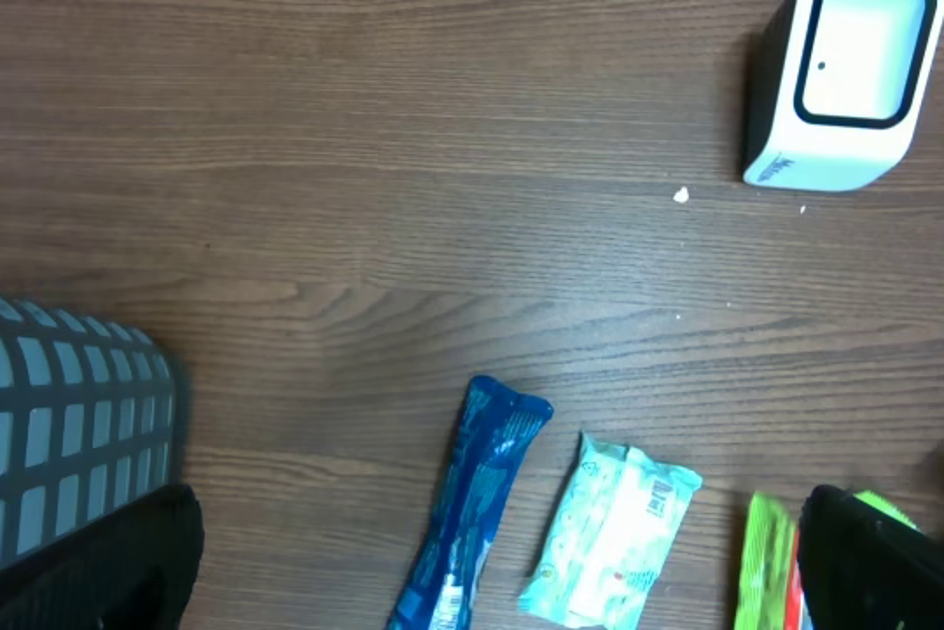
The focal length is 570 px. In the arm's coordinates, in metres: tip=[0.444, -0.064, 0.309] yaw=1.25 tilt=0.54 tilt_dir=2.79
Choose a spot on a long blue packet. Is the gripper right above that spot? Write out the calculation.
Long blue packet: pixel (502, 420)
Spot straight below the gripper: (484, 403)
Gap right in the image ≈ 0.012 m
Gap up in the image ≈ -0.011 m
Image right, in the arm's axes = (cos(yaw), sin(yaw)) = (cos(1.25), sin(1.25)) = (0.315, 0.949)
Image up, in the arm's axes = (-sin(yaw), cos(yaw)) = (-0.949, 0.315)
Move = gap right × image right + gap up × image up = 0.012 × (0.315, 0.949) + (-0.011) × (-0.949, 0.315) = (0.014, 0.008) m
New position = tip + move = (0.444, -0.064) + (0.014, 0.008) = (0.458, -0.056) m
Distance to move = √(0.014² + 0.008²) = 0.016 m
Lined up (within 0.02 m)? 0.016 < 0.02, so yes
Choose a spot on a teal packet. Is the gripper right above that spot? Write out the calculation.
Teal packet: pixel (626, 497)
Spot straight below the gripper: (484, 403)
Gap right in the image ≈ 0.094 m
Gap up in the image ≈ -0.060 m
Image right, in the arm's axes = (cos(yaw), sin(yaw)) = (cos(1.25), sin(1.25)) = (0.315, 0.949)
Image up, in the arm's axes = (-sin(yaw), cos(yaw)) = (-0.949, 0.315)
Move = gap right × image right + gap up × image up = 0.094 × (0.315, 0.949) + (-0.060) × (-0.949, 0.315) = (0.087, 0.070) m
New position = tip + move = (0.444, -0.064) + (0.087, 0.070) = (0.531, 0.006) m
Distance to move = √(0.087² + 0.070²) = 0.112 m
Lined up (within 0.02 m)? 0.112 ≥ 0.02, so no
